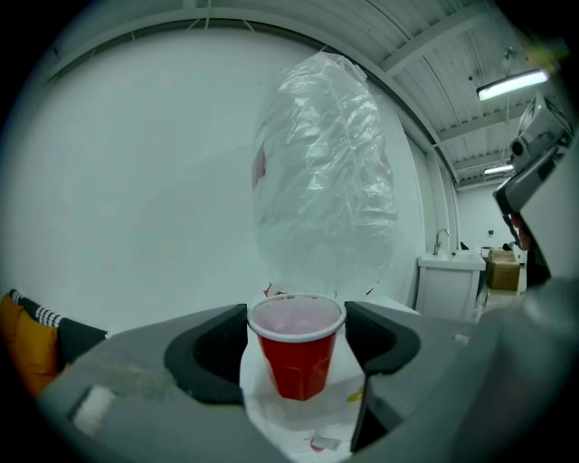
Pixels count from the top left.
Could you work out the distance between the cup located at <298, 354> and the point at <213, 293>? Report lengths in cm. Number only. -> 40.3
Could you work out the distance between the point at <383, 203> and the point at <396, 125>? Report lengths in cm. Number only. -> 167.3
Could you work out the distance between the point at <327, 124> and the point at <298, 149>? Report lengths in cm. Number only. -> 4.8
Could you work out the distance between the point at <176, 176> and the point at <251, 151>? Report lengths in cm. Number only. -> 26.3
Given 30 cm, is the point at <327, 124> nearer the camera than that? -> yep
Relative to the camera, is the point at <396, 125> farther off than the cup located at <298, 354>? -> yep
